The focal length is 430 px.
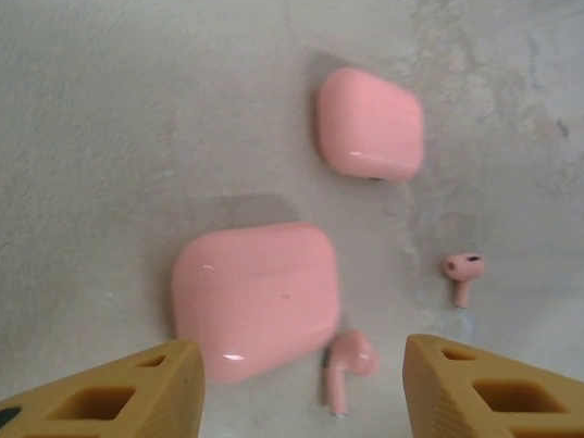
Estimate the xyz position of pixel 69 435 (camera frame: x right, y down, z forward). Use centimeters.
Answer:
(-3.3, 3.2, 6.3)

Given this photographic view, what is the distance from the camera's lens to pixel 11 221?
104 millimetres

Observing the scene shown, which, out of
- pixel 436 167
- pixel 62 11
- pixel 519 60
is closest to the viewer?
pixel 62 11

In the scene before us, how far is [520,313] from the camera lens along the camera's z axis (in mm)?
302

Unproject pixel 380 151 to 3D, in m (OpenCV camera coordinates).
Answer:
(0.036, -0.028, 0.174)

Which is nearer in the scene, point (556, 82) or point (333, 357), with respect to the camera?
point (333, 357)

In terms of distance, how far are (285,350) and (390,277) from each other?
8.6 centimetres

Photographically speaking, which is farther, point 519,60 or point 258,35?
point 519,60

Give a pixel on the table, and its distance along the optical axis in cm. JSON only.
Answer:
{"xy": [84, 107], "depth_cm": 11.7}

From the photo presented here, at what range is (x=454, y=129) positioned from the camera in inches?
10.18

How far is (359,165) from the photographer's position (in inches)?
6.73

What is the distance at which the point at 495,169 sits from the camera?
0.966 feet

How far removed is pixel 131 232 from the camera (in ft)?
0.404

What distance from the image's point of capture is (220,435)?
0.450ft

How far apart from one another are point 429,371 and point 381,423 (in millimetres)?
129

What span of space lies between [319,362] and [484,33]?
0.272 m

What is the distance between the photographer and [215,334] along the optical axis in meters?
0.117
